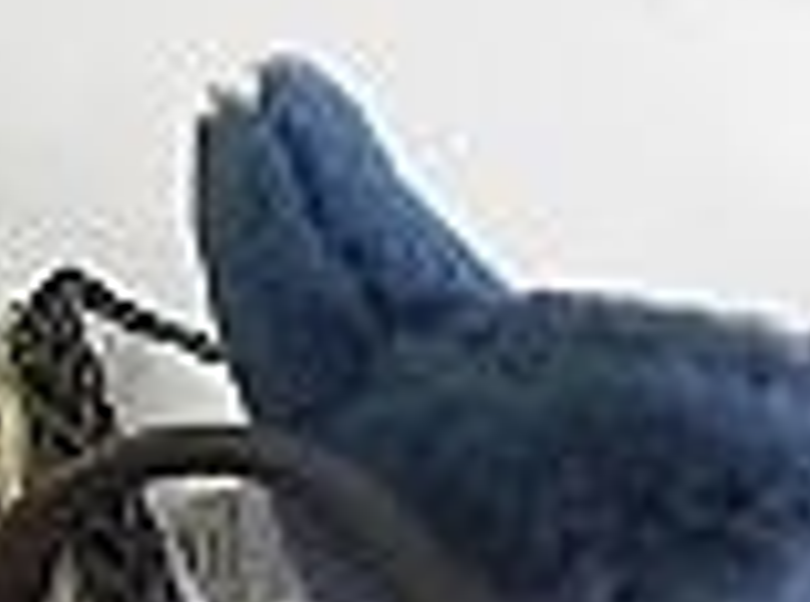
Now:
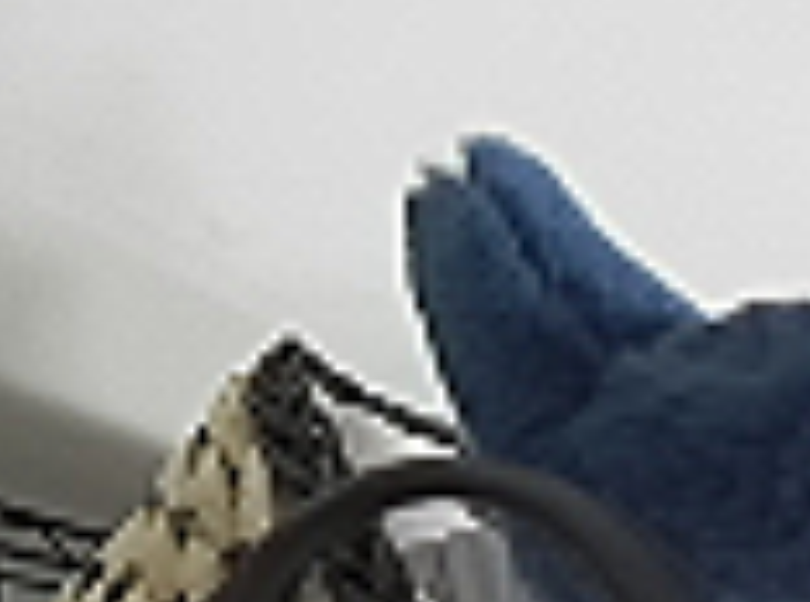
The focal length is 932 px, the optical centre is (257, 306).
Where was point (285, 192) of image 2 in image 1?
[33, 8]
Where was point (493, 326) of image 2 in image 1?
moved
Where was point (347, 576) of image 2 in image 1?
moved
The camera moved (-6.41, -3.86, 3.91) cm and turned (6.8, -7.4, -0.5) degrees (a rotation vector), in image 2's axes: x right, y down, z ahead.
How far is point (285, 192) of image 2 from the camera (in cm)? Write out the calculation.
In image 1: (33, 8)
Lens distortion: small
Without the rotation = (33, 8) rotated by (-6.8, 7.4, 0.5) degrees = (164, 130)
Disparity in x = 164 - 285 = -121 px
Pixels from centre = 164 - 257 = -93 px
Depth = (focal length * move right - pixels from centre * move ahead) / disparity = (932 * (-6.41) - (-93) * 3.91) / (-121) = (-5974.12 - (-363.63)) / (-121) = -5610.49 / (-121) = 46.4 cm
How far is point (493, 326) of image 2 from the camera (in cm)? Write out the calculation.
In image 1: it moved, so can't triangulate
Estimated depth ~ 18.7 cm
